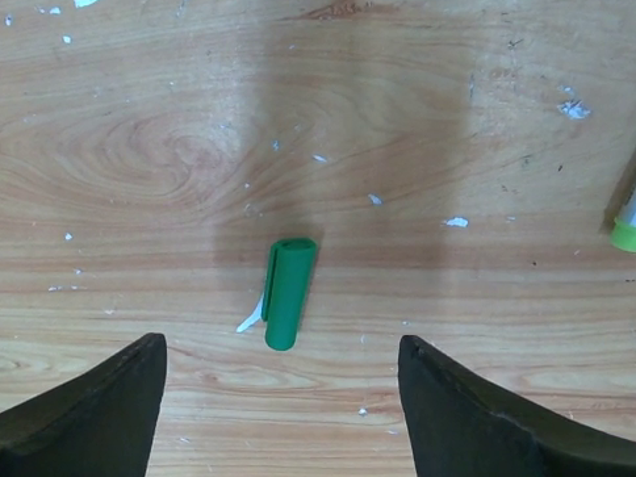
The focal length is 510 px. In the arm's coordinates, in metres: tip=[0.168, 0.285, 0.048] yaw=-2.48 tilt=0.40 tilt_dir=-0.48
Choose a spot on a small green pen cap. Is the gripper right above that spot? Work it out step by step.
Small green pen cap: at (293, 255)
Where the gripper would land: (278, 301)
Offset right in the image ≈ 0.005 m
Offset up in the image ≈ 0.018 m
Image right, in the arm's axes = (cos(yaw), sin(yaw)) = (cos(-2.48), sin(-2.48)) = (-0.789, -0.614)
Image up, in the arm's axes = (-sin(yaw), cos(yaw)) = (0.614, -0.789)
Move = offset right · image right + offset up · image up = 0.005 · (-0.789, -0.614) + 0.018 · (0.614, -0.789) = (0.007, -0.017) m
Target = tip + move = (0.168, 0.285) + (0.007, -0.017) = (0.175, 0.268) m
Distance to move = √(0.007² + (-0.017)²) = 0.018 m
Lined up (within 0.02 m)? 0.018 < 0.02, so yes
